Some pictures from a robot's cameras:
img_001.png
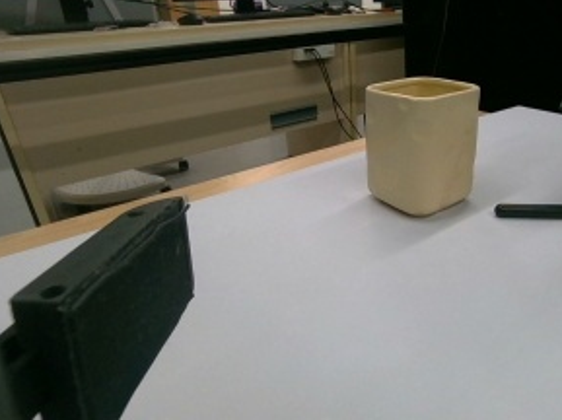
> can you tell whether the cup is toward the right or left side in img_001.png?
right
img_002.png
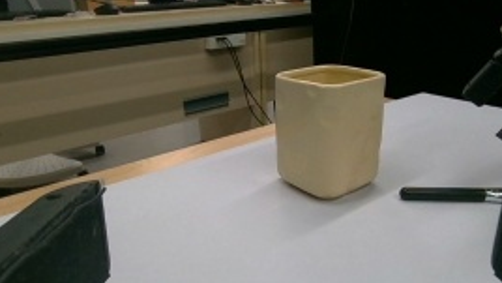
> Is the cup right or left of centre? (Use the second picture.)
right
